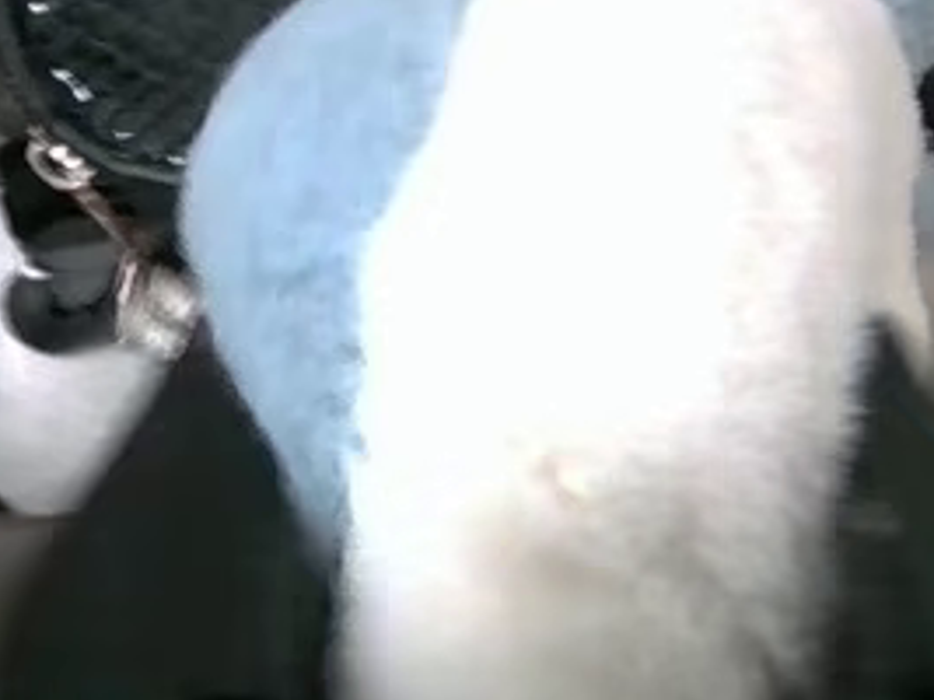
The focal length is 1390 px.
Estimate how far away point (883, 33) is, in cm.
8.0
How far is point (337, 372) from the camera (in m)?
0.067
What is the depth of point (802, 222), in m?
0.068
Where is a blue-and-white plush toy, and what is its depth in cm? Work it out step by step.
Location: (554, 194)
Edges: (233, 380), (839, 488)
Size in pixels = sqrt((839 - 233)^2 + (488 - 380)^2) = 616 px
Actual size ≈ 3.0 cm
Distance = focal length * actual size / size in pixels = 1390 * 3.0 / 616 = 6.8 cm
